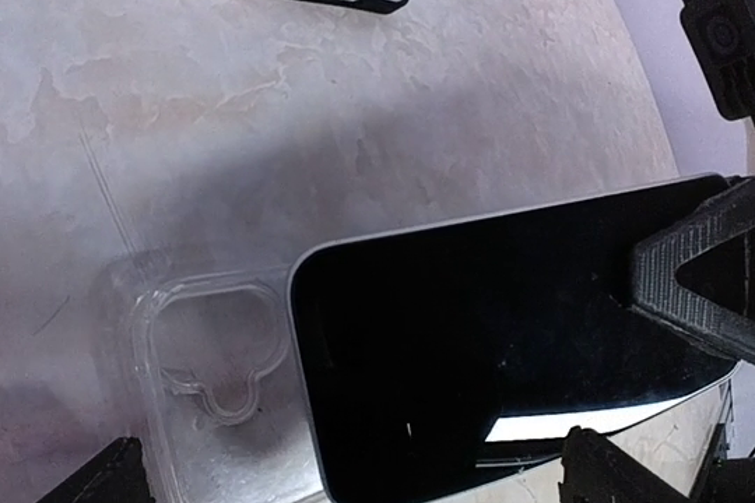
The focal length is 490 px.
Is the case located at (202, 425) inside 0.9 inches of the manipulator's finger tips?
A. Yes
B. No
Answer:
B
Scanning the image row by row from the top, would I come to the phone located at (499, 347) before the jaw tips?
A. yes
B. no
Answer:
A
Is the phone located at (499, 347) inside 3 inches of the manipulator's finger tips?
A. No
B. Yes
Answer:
B
